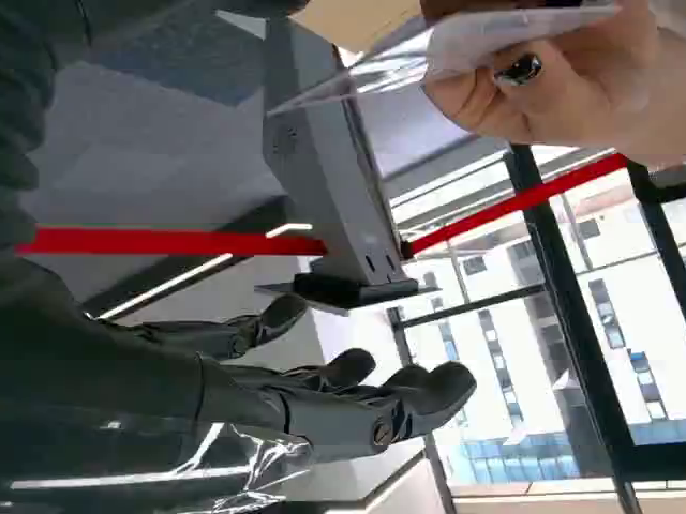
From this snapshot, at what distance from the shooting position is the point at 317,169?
1243mm

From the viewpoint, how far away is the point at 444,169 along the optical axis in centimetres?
326.2

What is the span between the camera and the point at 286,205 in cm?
329.2

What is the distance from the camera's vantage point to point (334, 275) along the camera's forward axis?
1.219 meters

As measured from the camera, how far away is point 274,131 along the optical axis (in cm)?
133.8

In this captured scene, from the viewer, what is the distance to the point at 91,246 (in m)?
0.846

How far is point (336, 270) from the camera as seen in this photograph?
1.217 metres

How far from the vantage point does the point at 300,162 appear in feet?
4.192

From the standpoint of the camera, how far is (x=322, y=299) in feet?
3.713
